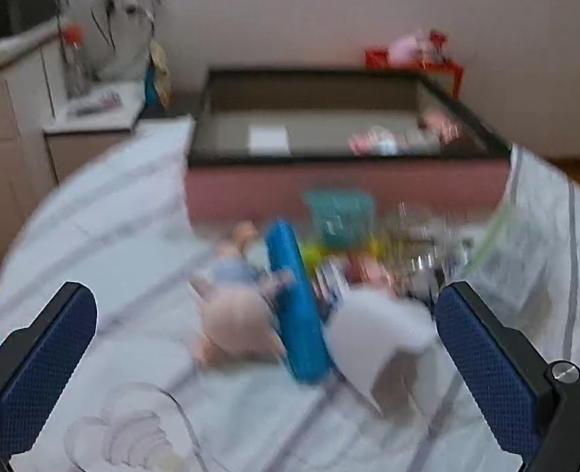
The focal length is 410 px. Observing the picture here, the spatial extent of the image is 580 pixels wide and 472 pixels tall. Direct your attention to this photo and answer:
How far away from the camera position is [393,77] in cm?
49.4

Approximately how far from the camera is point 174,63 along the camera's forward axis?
1.357m

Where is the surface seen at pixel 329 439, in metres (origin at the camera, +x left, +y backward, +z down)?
(-0.021, -0.186, 0.101)

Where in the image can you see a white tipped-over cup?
[379,338]

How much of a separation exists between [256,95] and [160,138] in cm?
13.2

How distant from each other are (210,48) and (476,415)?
56.39 inches

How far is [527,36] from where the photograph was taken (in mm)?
1430

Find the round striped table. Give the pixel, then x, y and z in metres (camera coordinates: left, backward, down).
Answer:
[113, 221], at (0.141, -0.309, -0.008)

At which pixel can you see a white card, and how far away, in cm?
(270, 139), 38.1 cm

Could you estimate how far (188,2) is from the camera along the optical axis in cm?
122.2

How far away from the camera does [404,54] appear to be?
1276 millimetres

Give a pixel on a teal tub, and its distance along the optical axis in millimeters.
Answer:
(337, 213), 264 millimeters

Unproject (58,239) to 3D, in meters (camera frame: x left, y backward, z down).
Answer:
(0.180, -0.286, 0.009)

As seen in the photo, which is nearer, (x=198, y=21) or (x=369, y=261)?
(x=369, y=261)

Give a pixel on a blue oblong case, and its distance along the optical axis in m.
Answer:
(297, 305), 0.231 m

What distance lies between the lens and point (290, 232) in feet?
0.887

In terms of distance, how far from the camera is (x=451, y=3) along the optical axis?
1322mm

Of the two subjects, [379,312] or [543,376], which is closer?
[543,376]

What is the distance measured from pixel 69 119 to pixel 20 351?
1.280 meters

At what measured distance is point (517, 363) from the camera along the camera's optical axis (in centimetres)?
7.6

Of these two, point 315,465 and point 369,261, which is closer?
point 315,465

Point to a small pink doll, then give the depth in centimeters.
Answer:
(236, 318), 21.4 centimeters

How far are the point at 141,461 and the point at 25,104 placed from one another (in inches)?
44.35
